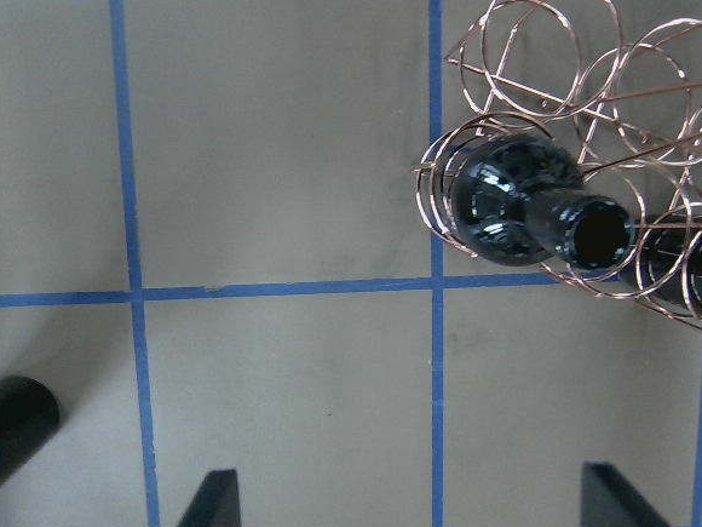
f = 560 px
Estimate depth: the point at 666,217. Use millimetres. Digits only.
405
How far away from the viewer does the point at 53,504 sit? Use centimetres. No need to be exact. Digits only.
48
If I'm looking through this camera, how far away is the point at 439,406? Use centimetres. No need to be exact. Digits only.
47
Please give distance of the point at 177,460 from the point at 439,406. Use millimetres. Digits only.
227
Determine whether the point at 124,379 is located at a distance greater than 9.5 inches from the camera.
Yes.
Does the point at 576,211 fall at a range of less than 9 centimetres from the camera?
No.
